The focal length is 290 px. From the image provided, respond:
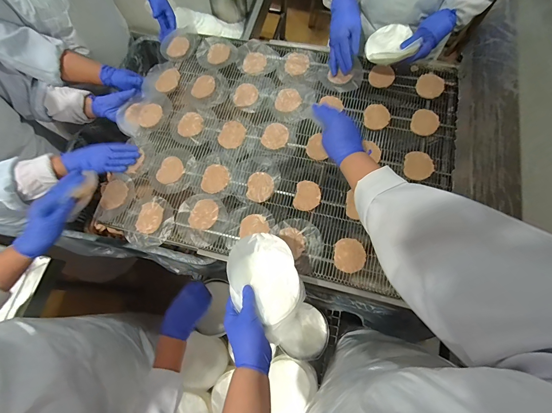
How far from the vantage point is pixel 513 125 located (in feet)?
1.473

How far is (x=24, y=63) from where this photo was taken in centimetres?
70.7

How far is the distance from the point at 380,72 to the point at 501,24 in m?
0.248

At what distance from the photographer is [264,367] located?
0.432 m

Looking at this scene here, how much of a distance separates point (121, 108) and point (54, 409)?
2.233 ft

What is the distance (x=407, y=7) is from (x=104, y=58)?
862mm

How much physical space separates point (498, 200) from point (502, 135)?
0.374 ft

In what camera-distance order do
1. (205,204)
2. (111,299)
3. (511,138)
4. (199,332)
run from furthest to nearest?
(111,299) > (199,332) > (205,204) > (511,138)

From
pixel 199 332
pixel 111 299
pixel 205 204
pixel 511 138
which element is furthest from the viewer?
pixel 111 299

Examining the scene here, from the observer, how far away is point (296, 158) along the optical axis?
2.264ft

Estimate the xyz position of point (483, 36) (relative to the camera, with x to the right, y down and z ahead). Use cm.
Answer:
(44.7, -36.7, 61.7)

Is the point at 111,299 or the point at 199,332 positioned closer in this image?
the point at 199,332

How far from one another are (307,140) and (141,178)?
0.418 meters

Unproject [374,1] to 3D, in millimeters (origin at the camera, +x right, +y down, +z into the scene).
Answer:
(253, -525, 732)

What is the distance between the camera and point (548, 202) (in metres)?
0.373

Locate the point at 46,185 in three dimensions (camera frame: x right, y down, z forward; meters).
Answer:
(-0.547, -0.050, 0.682)

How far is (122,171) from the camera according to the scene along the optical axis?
707 millimetres

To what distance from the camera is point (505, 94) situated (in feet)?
1.619

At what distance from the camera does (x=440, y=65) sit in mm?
742

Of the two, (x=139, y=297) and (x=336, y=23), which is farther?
(x=139, y=297)

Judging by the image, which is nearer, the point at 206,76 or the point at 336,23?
the point at 336,23

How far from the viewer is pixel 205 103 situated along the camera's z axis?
2.483ft

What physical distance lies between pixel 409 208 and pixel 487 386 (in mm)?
230
